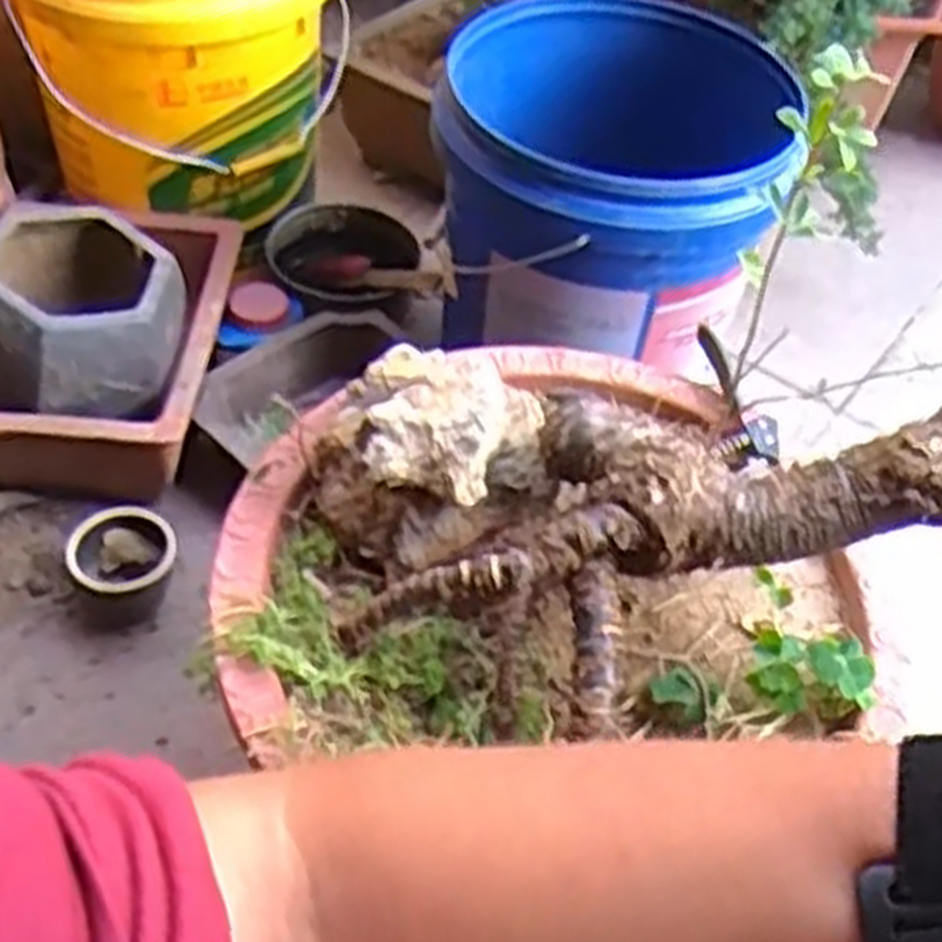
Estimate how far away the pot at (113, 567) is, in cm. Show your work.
Edges: (120, 505), (120, 629)
Physical size ≈ 10.7 cm
Size in the image = 629 - 505 = 124 px
Focal length ≈ 1190 px
Depth = focal length · physical size / size in the image = 1190 · 10.7 / 124 = 102.7 cm
